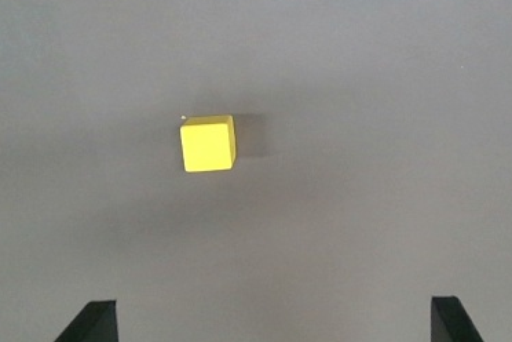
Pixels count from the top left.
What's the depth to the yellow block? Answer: 54.4cm.
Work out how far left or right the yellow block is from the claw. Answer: Left 9.1cm.
